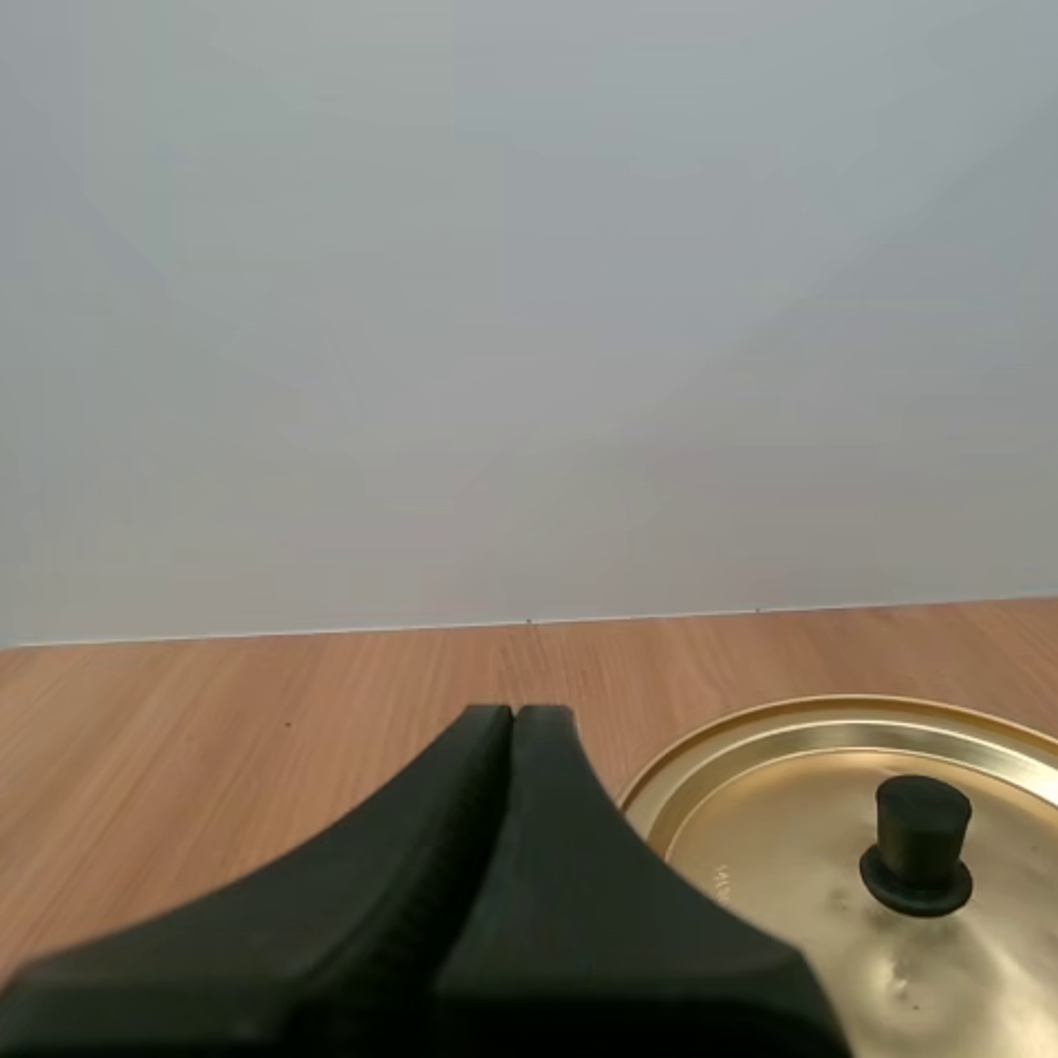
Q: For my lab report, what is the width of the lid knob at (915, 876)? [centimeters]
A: 2.1 cm
